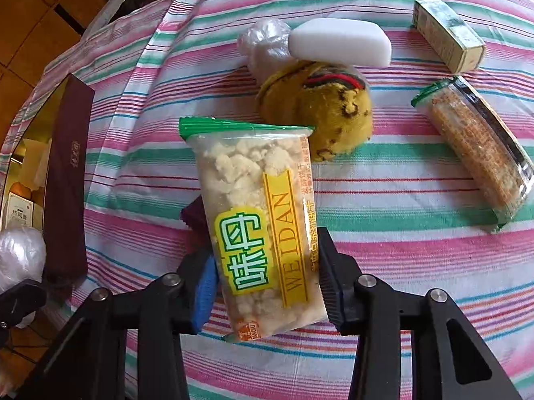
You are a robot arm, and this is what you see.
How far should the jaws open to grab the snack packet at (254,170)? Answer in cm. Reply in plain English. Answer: The breadth of the snack packet at (254,170) is about 4.4 cm.
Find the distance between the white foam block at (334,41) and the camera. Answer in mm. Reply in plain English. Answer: Seen from the camera, the white foam block at (334,41) lies at a depth of 118 mm.
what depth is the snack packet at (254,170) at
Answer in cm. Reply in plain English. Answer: In camera coordinates, the snack packet at (254,170) has a depth of 9.8 cm.
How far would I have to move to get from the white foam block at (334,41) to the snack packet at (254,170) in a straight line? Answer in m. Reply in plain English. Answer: The actual distance between the white foam block at (334,41) and the snack packet at (254,170) is close to 0.083 m.
